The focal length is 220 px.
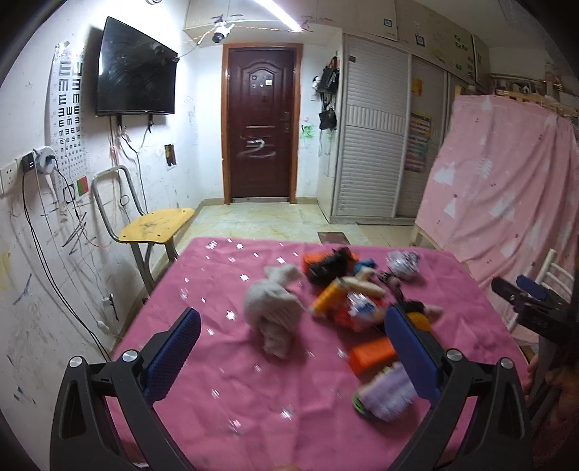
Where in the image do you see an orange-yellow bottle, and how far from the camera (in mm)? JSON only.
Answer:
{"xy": [328, 297], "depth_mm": 259}

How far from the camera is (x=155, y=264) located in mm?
1372

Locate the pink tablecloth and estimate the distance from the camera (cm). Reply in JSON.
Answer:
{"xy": [224, 380], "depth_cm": 18.8}

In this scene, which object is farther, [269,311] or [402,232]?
[402,232]

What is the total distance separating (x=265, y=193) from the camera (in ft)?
8.95

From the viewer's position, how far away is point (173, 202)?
171.3 centimetres

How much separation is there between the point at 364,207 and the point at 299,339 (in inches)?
86.75

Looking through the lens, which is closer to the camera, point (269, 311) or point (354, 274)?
point (269, 311)

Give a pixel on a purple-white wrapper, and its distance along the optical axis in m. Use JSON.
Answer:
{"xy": [387, 393], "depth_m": 0.144}

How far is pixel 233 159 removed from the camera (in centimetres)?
246.1

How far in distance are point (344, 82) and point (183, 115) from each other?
5.017 feet

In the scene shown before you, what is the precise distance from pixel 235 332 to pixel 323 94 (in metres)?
2.31

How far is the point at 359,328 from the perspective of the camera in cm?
21.5

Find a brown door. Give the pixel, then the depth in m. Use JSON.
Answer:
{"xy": [262, 123], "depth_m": 2.303}

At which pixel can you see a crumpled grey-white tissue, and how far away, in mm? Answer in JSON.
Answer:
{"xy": [273, 310], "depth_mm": 220}

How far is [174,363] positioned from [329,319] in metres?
0.22

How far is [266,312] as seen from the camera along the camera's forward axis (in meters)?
0.22

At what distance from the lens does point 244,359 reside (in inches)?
8.41

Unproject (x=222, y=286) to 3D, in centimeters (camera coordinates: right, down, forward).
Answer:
(-10.2, 5.8, 31.4)

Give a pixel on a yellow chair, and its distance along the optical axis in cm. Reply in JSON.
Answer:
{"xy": [156, 226], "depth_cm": 90.9}

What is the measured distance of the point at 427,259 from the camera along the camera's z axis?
15.49 inches

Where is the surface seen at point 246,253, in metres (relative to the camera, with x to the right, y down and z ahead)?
(-0.079, 0.010, 0.392)

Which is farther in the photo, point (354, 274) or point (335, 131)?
point (335, 131)
